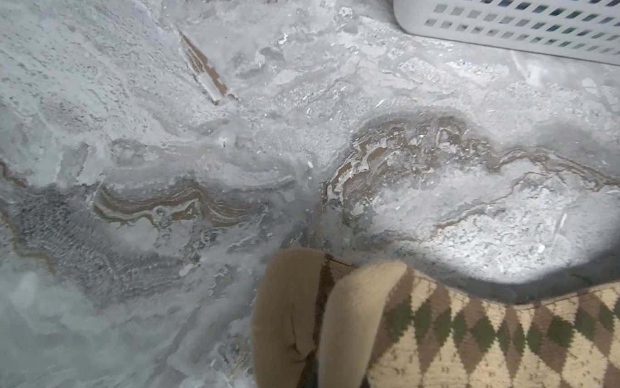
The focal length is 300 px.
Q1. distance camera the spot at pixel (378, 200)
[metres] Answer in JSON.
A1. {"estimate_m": 0.177}

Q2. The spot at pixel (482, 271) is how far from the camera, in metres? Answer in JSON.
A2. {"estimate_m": 0.168}

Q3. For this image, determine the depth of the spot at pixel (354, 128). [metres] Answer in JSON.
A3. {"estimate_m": 0.189}

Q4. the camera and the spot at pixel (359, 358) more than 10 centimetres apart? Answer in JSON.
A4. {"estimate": false}

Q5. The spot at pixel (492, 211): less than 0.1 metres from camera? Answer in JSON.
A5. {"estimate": false}

